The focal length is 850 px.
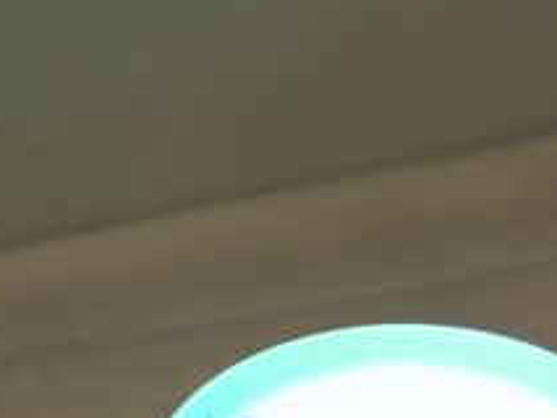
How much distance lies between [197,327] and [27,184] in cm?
20.4

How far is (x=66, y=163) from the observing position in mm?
602

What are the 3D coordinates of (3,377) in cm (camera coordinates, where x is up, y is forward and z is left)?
(-9.6, 46.1, 15.6)

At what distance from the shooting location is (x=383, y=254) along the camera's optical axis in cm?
52.5

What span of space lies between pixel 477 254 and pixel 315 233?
0.342 ft

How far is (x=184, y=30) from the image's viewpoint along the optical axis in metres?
0.576

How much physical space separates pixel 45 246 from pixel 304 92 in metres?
0.218

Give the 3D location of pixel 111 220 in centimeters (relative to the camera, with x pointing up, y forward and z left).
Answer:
(-0.9, 62.7, 12.7)

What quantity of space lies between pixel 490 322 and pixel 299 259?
5.10 inches

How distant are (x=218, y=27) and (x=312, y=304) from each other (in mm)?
208

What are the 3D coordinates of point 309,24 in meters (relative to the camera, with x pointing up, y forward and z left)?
(0.124, 0.590, -0.018)

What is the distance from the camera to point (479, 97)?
634 mm

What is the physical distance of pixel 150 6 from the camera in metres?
0.565

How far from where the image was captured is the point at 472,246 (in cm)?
51.9

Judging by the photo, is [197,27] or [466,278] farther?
[197,27]

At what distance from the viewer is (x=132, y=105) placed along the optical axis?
1.943ft

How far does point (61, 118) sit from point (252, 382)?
284 millimetres

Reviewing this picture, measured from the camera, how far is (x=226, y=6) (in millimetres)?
574

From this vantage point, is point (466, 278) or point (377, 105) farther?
point (377, 105)

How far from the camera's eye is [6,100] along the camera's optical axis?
57.5 centimetres
